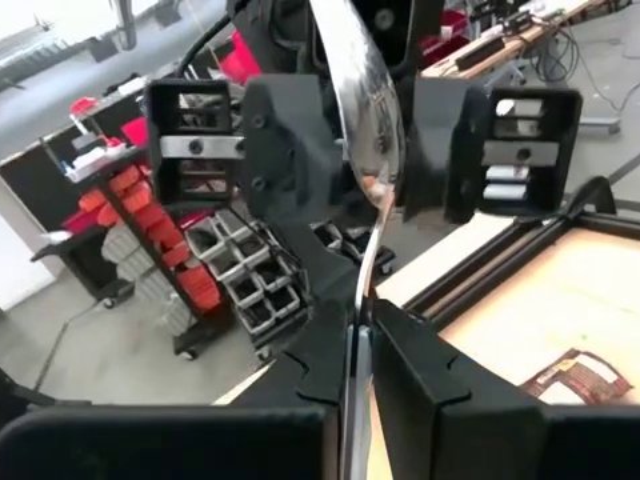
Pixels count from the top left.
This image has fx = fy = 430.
The spot at [151, 114] — depth?
Maybe 0.6 ft.

Which is further into the scene, the spot at [288, 134] or the spot at [138, 250]?
That would be the spot at [138, 250].

distance from camera to the spot at [108, 342]?
The spot at [108, 342] sits about 11.6 ft away.

